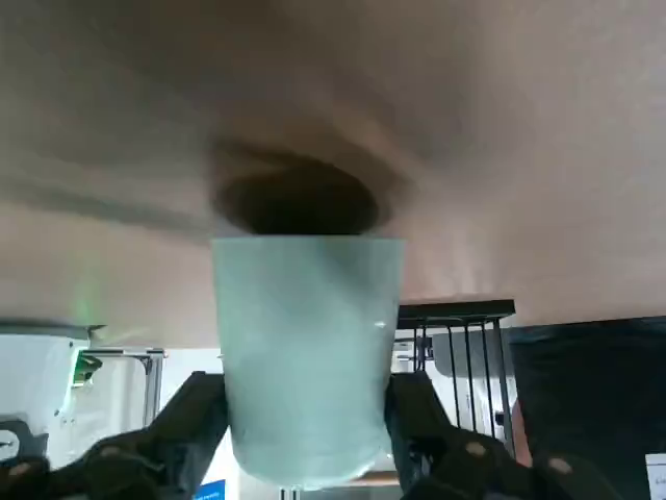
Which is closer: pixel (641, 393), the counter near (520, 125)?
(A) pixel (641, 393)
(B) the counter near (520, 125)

(B) the counter near (520, 125)

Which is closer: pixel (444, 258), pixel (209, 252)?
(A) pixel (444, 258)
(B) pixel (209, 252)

(B) pixel (209, 252)

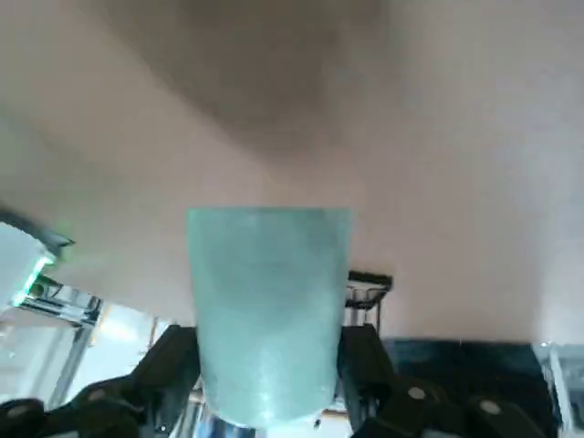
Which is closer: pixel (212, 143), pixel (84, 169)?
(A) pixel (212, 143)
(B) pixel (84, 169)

(A) pixel (212, 143)

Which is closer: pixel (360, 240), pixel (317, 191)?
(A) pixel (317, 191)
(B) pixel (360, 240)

(A) pixel (317, 191)

